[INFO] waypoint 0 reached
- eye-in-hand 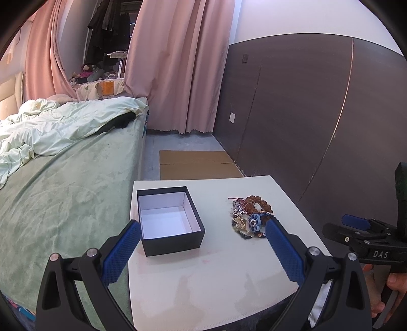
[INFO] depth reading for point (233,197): 42 centimetres
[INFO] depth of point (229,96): 150 centimetres
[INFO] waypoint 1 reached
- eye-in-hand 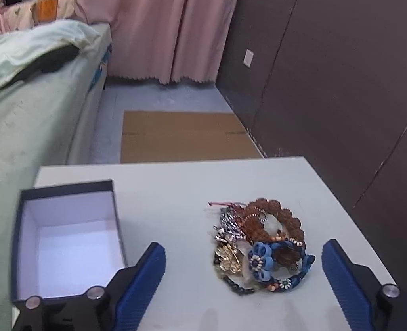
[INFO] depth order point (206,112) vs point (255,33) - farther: point (206,112)
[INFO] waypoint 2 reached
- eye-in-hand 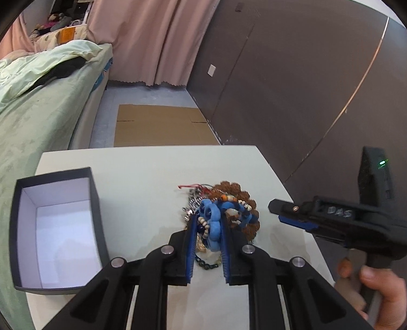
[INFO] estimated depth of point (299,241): 23 centimetres
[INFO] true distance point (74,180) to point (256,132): 85 centimetres
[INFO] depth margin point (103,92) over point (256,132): 36 centimetres
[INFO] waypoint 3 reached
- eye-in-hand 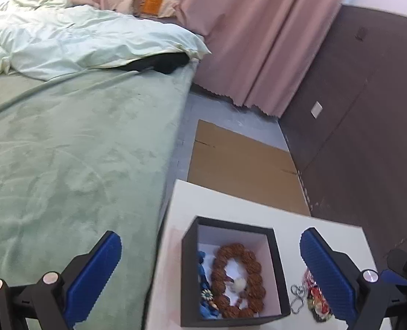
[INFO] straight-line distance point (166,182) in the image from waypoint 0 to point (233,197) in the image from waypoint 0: 19 centimetres
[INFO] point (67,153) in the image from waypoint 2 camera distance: 21 centimetres
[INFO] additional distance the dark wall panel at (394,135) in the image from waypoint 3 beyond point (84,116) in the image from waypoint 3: 29 centimetres
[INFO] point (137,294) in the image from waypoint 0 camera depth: 18 centimetres
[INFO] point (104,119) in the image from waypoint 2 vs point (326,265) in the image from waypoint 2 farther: point (104,119) in the image from waypoint 2
